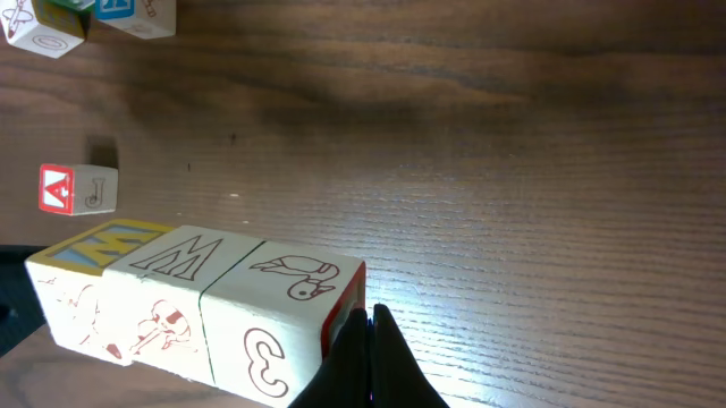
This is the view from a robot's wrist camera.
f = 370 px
- How far would I have to move to get from pixel [697, 368] to pixel [379, 65] in a straight line?
Options: 57.2 centimeters | 20.0 centimeters | 28.4 centimeters | 40.3 centimeters
- 20.0 centimeters
- Does pixel [379, 65] or pixel [328, 304] sit farther from the camera?
Options: pixel [328, 304] | pixel [379, 65]
- pixel [379, 65]
- is pixel [246, 262] behind pixel [588, 34] depth-wise
Options: No | Yes
- No
- Give the 3D distance separating pixel [295, 229] and pixel [246, 262].
Options: 11.6 centimeters | 7.6 centimeters | 5.0 centimeters | 3.3 centimeters
- 11.6 centimeters
- Can you tell me whether pixel [194, 285] or pixel [295, 229] is closer to the camera?
Options: pixel [295, 229] | pixel [194, 285]
- pixel [194, 285]
- What's the depth to pixel [697, 368]?
Options: 8.4 centimeters | 29.5 centimeters | 15.7 centimeters | 4.5 centimeters
- 15.7 centimeters
